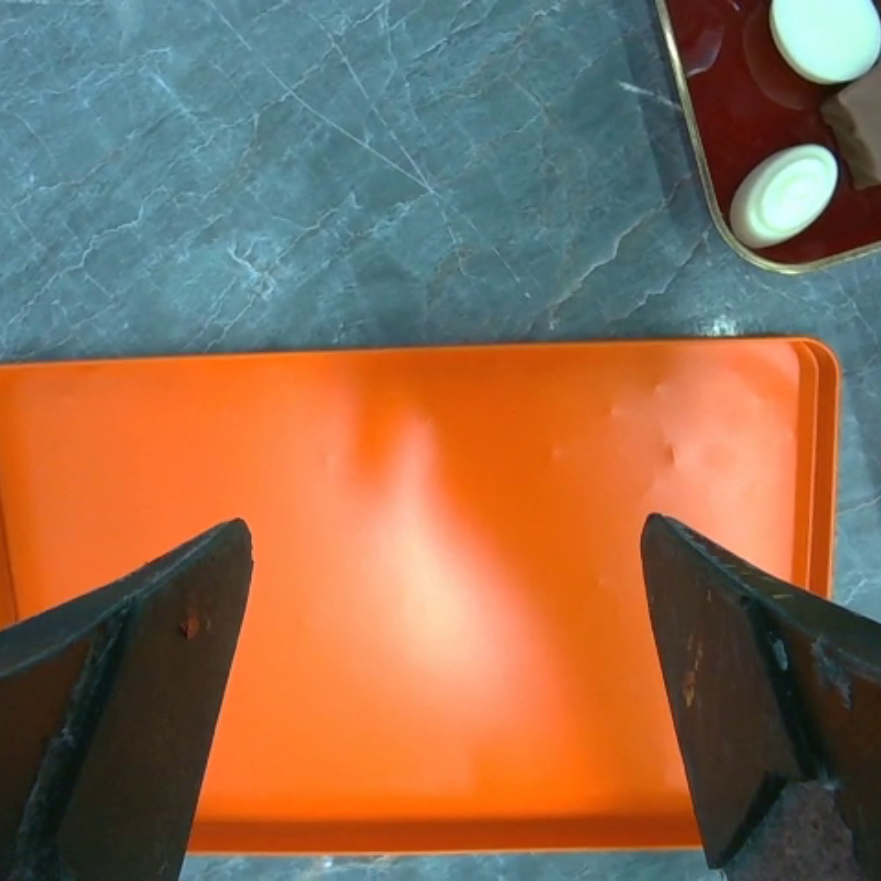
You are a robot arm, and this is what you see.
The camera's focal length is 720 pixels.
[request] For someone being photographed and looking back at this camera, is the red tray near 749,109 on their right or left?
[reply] Left.
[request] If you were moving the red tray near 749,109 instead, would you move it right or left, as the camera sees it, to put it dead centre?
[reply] Left.
